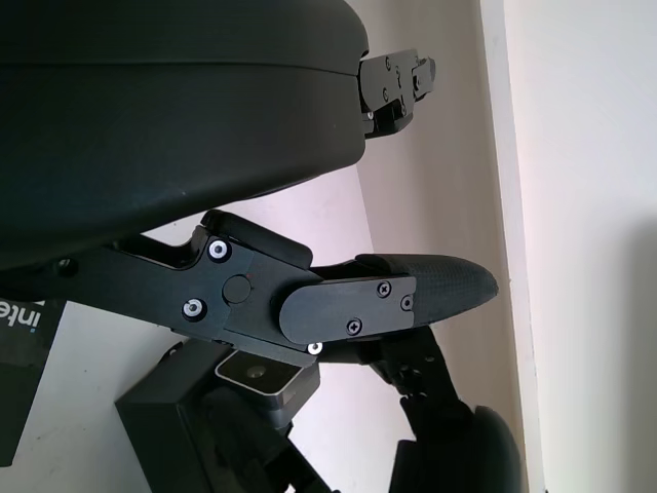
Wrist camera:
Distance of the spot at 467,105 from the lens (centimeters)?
39.5 cm

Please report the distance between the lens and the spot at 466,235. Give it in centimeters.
44.4 cm

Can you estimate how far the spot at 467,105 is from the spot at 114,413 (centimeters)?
38.4 cm

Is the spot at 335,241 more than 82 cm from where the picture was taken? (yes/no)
no

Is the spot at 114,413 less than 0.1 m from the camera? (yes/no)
no

